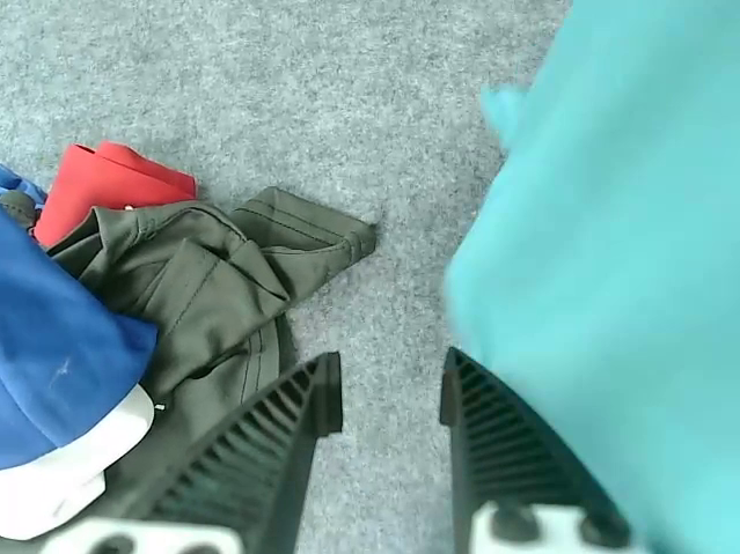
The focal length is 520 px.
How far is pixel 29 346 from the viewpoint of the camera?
0.678 feet

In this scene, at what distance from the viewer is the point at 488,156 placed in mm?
287

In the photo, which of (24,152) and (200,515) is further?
(24,152)

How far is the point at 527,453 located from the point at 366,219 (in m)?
0.207

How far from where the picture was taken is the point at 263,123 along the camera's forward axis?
307 millimetres

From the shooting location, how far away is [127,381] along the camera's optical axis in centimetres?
23.0

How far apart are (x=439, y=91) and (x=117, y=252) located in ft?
0.623

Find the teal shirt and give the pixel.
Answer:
[612, 255]

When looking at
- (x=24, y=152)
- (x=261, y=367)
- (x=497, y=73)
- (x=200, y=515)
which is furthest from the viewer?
(x=24, y=152)

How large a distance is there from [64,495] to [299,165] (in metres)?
0.199

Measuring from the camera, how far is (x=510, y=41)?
29.8 cm

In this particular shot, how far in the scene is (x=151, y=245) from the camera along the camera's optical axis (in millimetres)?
248

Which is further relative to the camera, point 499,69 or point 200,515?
point 499,69

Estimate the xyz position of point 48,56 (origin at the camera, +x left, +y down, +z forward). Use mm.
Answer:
(207, -142, 336)

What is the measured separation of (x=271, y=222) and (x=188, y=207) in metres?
0.046

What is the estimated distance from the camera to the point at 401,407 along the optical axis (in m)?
0.270

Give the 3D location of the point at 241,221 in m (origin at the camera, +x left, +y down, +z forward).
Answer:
(0.068, -0.029, 0.276)

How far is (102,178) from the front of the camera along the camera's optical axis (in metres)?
0.250
